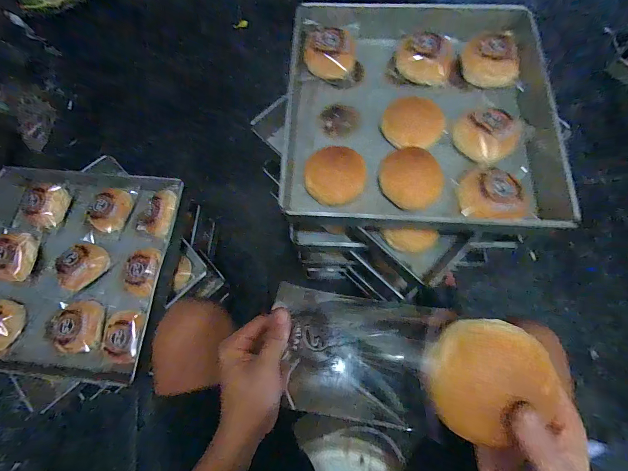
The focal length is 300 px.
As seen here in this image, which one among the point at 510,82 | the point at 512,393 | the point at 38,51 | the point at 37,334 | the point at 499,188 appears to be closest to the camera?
the point at 512,393

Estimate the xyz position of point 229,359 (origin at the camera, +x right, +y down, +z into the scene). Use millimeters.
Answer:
(-86, 127, 304)

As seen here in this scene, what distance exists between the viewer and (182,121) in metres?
1.093

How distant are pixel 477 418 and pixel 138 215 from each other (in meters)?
0.706

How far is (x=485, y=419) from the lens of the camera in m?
0.213

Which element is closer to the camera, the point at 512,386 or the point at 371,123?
the point at 512,386

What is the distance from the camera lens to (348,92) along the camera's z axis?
1.801 feet

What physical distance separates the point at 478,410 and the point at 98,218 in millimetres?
728

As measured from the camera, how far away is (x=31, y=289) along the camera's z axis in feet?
2.000

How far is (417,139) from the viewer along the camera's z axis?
495mm

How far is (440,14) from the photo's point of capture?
0.561m

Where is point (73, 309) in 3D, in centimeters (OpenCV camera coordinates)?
(-46.4, 14.2, 57.3)

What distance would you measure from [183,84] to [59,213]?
0.660 metres

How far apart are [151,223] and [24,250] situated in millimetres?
264

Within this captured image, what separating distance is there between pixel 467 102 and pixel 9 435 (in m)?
1.387

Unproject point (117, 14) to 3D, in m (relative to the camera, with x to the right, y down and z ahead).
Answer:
(-0.647, -0.730, 0.979)

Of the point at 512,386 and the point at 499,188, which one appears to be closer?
the point at 512,386

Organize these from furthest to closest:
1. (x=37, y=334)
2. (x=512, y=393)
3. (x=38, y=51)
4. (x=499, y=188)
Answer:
(x=38, y=51), (x=37, y=334), (x=499, y=188), (x=512, y=393)

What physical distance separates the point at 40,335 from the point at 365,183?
0.716m

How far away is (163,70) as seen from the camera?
3.432 ft

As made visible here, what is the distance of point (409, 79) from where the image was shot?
1.723 ft

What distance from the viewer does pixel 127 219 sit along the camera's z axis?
25.82 inches

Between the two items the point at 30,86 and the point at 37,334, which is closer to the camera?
the point at 37,334
